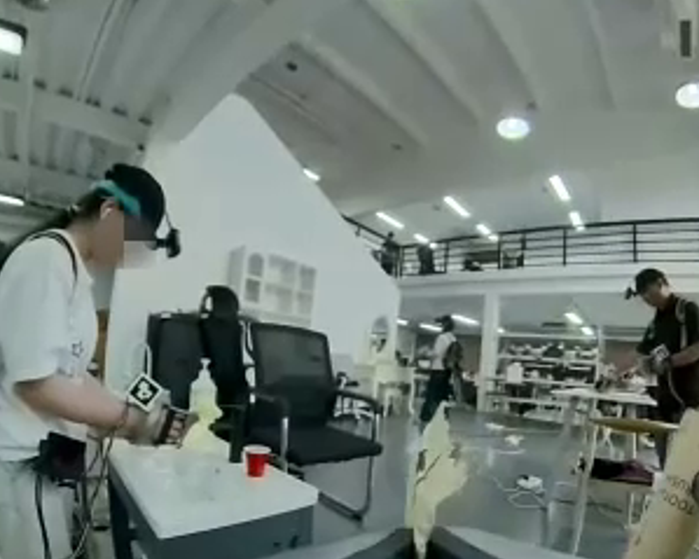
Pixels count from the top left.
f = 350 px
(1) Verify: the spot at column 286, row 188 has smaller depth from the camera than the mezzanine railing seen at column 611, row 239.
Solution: yep
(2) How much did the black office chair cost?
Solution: Can't tell from the photo
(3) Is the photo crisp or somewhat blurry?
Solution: The photo is somewhat blurry, with soft detail throughout.
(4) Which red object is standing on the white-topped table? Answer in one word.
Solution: Cup
